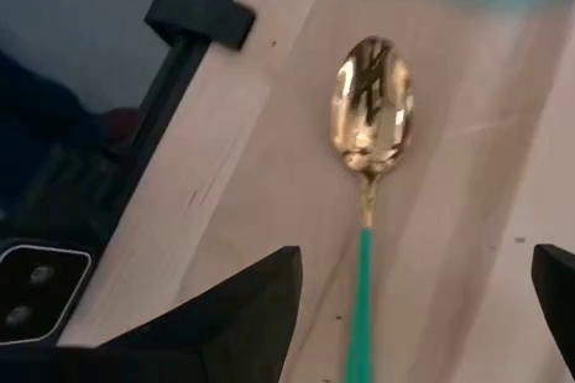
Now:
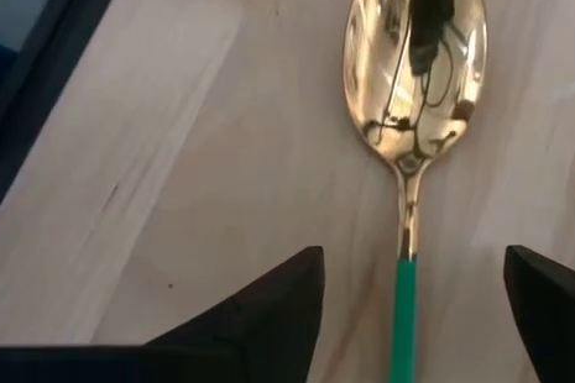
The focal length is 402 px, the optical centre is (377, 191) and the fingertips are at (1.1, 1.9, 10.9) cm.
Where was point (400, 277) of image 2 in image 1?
[362, 244]
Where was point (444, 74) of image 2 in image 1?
[388, 124]
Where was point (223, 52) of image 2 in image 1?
[258, 111]
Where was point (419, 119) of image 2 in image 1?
[372, 148]
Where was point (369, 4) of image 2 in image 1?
[345, 84]
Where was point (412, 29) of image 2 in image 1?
[367, 101]
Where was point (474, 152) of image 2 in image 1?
[409, 168]
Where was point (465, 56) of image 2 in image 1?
[400, 113]
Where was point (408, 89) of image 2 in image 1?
[366, 134]
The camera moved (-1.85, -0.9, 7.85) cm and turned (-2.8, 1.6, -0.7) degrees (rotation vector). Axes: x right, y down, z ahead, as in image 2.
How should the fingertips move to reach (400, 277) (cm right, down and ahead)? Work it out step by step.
In image 1: (362, 244)
Lens distortion: small
Corrected for the turn = (362, 244) rotated by (2.8, -1.6, 0.7) degrees = (350, 224)
Disparity in y = 224 - 277 = -53 px
Pixels from centre = 224 - 191 = 33 px
Depth = (focal length × move down - pixels from centre × move ahead) / disparity = (402 × (-0.9) - 33 × 7.85) / (-53) = (-361.8 - 259.05) / (-53) = -620.85 / (-53) = 11.7 cm
Right of the camera = (x - centre x) × depth / focal length = (400 - 377) × 11.7 / 402 = 0.7 cm
Down from the camera = (y - centre y) × depth / focal length = (277 - 191) × 11.7 / 402 = 2.5 cm
From the fingertips = (right, down, depth) - fingertips = (0.7, 2.5, 11.7) - (1.1, 1.9, 10.9) = (-0.4, 0.6, 0.8) cm
Between the fingers? maybe
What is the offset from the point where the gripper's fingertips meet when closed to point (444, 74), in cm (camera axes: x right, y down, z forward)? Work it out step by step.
In image 1: (388, 124)
Lens distortion: small
Corrected for the turn = (388, 124) rotated by (2.8, -1.6, 0.7) degrees = (378, 104)
Disparity in x = 378 - 444 = -66 px
Pixels from centre = 378 - 377 = 1 px
Depth = (focal length × move right - pixels from centre × move ahead) / disparity = (402 × (-1.85) - 1 × 7.85) / (-66) = (-743.7 - 7.85) / (-66) = -751.55 / (-66) = 11.4 cm
Right of the camera = (x - centre x) × depth / focal length = (444 - 377) × 11.4 / 402 = 1.9 cm
Down from the camera = (y - centre y) × depth / focal length = (74 - 191) × 11.4 / 402 = -3.3 cm
From the fingertips = (right, down, depth) - fingertips = (1.9, -3.3, 11.4) - (1.1, 1.9, 10.9) = (0.8, -5.2, 0.5) cm
Between the fingers? no
